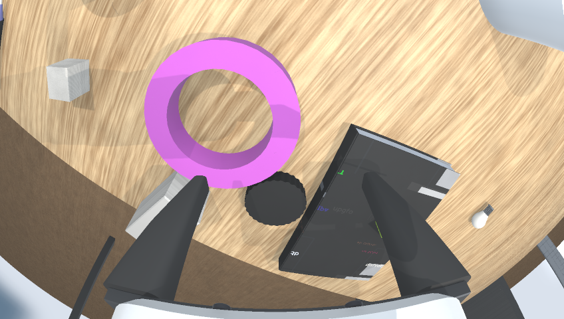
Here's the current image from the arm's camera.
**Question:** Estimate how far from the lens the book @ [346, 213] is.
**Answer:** 21.8 centimetres

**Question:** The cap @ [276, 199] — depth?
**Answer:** 21.3 centimetres

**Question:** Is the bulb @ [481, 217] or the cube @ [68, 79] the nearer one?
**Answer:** The cube

